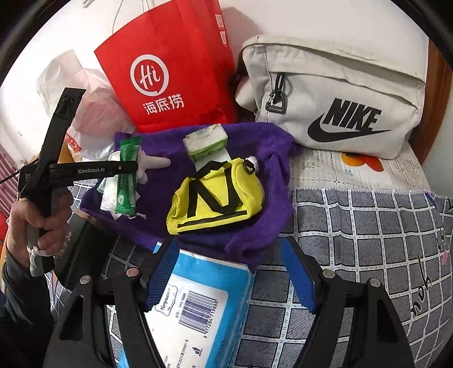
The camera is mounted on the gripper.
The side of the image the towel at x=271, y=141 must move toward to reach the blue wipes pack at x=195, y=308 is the left.
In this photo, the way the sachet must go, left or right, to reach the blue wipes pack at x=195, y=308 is right.
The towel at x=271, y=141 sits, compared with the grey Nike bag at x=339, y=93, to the left in the photo.
